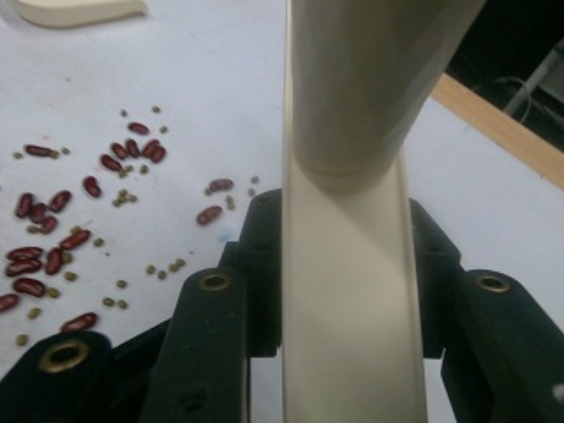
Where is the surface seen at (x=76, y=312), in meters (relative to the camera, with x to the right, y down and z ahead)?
(-0.103, 0.051, 0.197)

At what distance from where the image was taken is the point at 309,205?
0.09m

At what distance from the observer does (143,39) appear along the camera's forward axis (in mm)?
347

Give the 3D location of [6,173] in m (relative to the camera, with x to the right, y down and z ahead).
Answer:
(-0.166, -0.023, 0.238)

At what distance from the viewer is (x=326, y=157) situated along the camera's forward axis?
0.08 m

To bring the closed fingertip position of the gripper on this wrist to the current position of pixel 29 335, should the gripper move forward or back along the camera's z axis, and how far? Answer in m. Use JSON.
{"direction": "forward", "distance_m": 0.075}

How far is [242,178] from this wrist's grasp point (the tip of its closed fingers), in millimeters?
167

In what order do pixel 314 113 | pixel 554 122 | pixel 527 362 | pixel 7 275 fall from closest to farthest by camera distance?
pixel 527 362 → pixel 314 113 → pixel 7 275 → pixel 554 122

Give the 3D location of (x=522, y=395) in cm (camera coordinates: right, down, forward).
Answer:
(3.1, 2.4, 4.8)

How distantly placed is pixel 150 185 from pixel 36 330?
0.10 meters

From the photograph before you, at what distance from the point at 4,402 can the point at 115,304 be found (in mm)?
161

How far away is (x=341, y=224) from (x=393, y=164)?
0.068 ft

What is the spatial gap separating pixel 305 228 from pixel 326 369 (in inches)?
1.14

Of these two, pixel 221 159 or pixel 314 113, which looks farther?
pixel 221 159

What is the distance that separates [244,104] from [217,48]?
3.23 inches

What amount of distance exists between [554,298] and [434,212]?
102 mm

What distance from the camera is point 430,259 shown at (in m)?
0.08

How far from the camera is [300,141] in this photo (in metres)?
0.09

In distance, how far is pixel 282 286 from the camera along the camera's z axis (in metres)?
0.08

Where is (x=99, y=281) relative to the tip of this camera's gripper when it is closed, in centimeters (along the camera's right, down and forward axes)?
(-11.1, 3.1, 9.7)

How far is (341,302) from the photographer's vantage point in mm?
75

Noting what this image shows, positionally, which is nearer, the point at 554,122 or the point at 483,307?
the point at 483,307

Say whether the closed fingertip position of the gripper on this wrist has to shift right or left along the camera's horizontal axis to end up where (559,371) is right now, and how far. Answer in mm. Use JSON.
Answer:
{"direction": "right", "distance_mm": 23}

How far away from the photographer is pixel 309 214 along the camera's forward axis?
0.280 ft

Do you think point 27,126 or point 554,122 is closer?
point 27,126

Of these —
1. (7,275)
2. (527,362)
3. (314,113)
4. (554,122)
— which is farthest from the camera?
(554,122)

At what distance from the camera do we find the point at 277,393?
0.19 metres
